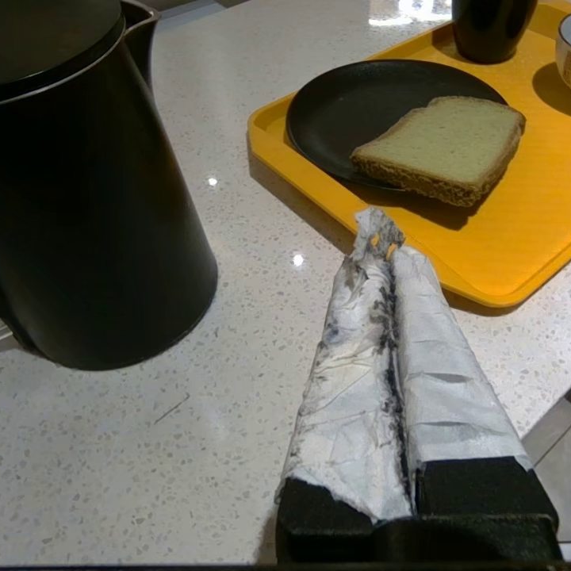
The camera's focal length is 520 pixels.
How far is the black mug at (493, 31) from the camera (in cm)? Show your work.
Actual size ≈ 7.0 cm
Opposite edges: (454, 31), (523, 31)
Size in the image = 523 - 454 = 69 px
Depth = focal length * actual size / size in the image = 520 * 7.0 / 69 = 52.8 cm
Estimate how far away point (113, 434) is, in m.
0.296
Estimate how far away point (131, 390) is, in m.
0.314
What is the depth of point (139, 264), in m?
0.286
